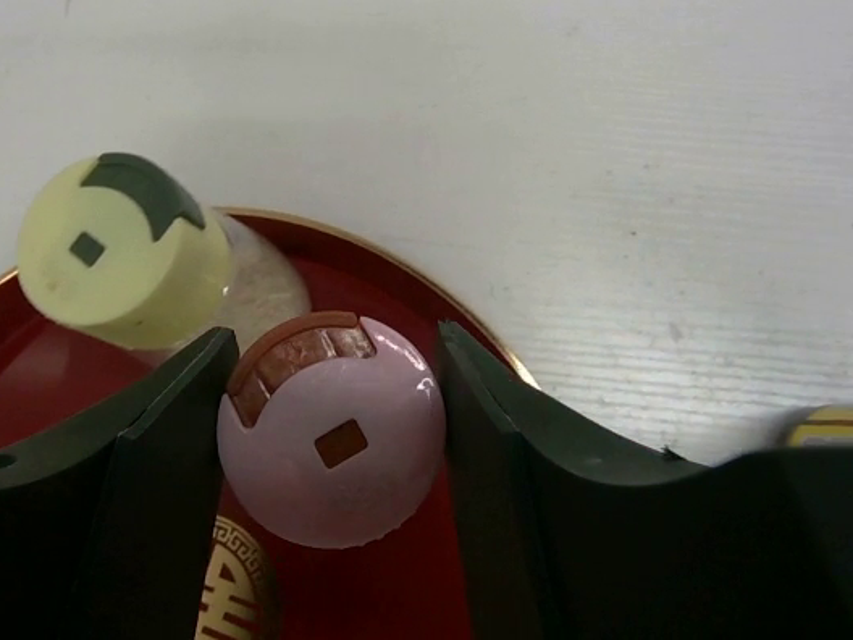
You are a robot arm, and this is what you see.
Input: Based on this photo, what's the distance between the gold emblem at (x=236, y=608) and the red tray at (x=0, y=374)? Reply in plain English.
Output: About 14.2 cm.
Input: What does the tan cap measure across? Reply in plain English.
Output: I'd estimate 5.6 cm.
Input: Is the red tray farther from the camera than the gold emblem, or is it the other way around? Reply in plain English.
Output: The red tray is the farther one.
